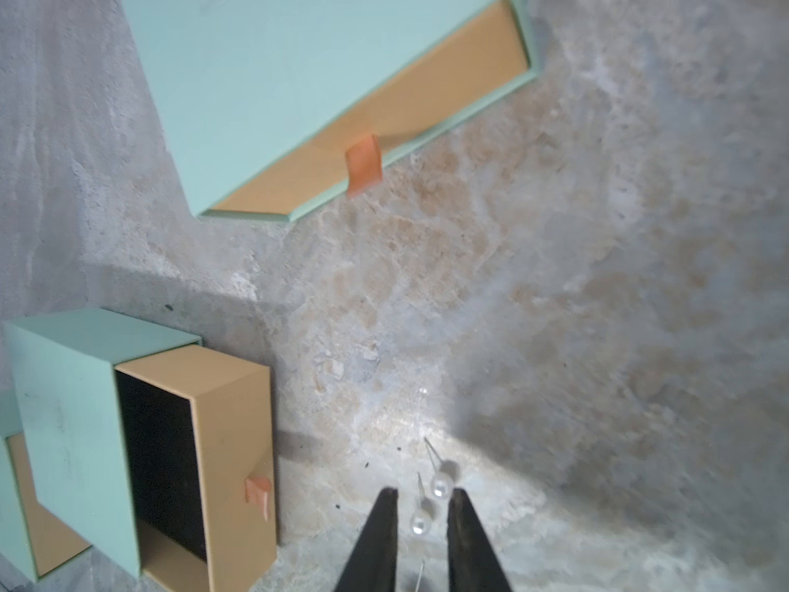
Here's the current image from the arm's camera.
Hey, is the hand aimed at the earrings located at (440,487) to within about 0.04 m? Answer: Yep.
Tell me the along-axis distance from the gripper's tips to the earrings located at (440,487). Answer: 1.8 cm.
